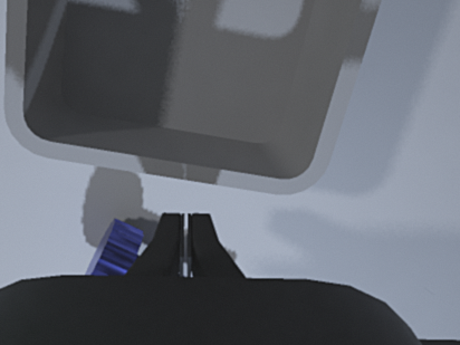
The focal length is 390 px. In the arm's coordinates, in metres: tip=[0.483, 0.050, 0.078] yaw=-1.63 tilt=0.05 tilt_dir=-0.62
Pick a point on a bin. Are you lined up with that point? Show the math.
Bin: at (189, 65)
Where the gripper would land: (183, 176)
Offset right in the image: about 0.002 m
Offset up in the image: about 0.055 m
Image right, in the arm's axes = (cos(yaw), sin(yaw)) = (cos(-1.63), sin(-1.63)) = (-0.059, -0.998)
Image up, in the arm's axes = (-sin(yaw), cos(yaw)) = (0.998, -0.059)
Move = offset right * image right + offset up * image up = 0.002 * (-0.059, -0.998) + 0.055 * (0.998, -0.059) = (0.055, -0.005) m
New position = tip + move = (0.483, 0.050) + (0.055, -0.005) = (0.538, 0.045) m
Distance to move = sqrt(0.055^2 + (-0.005)^2) = 0.055 m
Lined up (within 0.02 m)? 0.055 >= 0.02, so no
